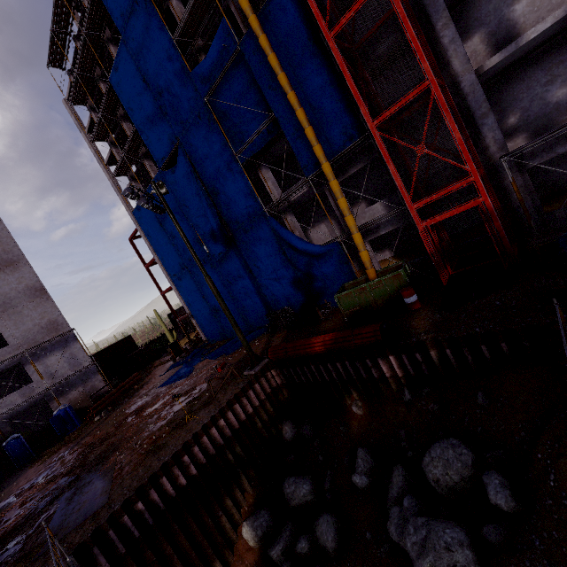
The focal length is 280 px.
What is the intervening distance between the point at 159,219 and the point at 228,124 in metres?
12.4

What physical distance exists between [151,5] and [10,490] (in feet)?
105

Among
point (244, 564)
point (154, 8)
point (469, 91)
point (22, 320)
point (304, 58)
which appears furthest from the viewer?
point (22, 320)

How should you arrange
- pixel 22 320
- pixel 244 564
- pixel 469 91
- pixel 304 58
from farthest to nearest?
pixel 22 320, pixel 304 58, pixel 469 91, pixel 244 564

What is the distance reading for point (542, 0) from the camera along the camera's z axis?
12.7m

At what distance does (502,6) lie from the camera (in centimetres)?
1343

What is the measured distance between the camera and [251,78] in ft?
53.7

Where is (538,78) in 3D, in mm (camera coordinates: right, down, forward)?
(12283, -9891, 13672)

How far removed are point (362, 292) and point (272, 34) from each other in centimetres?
1379

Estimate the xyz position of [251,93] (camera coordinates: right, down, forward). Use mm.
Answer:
(-1912, -11238, 16766)

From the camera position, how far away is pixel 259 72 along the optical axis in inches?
610

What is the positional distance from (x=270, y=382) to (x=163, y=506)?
268 inches

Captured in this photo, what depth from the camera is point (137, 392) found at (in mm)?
26406

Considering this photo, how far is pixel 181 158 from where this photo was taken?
21609 mm

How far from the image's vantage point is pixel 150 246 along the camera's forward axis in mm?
33594

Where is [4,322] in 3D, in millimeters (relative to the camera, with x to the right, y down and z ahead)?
(-25906, 3583, 26359)

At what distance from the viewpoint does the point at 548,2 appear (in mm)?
12609

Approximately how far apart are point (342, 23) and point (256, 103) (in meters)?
6.69

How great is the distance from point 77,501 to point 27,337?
2263 cm

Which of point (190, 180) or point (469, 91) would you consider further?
point (190, 180)

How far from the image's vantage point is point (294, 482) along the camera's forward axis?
11.9 metres

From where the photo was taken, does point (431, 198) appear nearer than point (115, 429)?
Yes

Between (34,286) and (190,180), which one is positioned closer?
(190,180)
